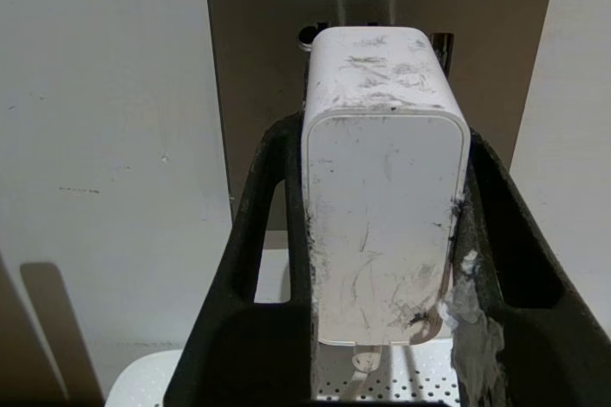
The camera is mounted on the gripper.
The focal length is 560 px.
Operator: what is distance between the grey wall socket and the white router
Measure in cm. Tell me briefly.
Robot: Roughly 18.7 cm in a straight line.
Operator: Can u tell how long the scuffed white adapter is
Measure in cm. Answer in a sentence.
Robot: It measures roughly 7.3 cm.
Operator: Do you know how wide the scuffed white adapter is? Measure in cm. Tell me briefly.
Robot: About 3.2 cm across.
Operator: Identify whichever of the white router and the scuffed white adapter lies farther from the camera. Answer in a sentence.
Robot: That's the white router.
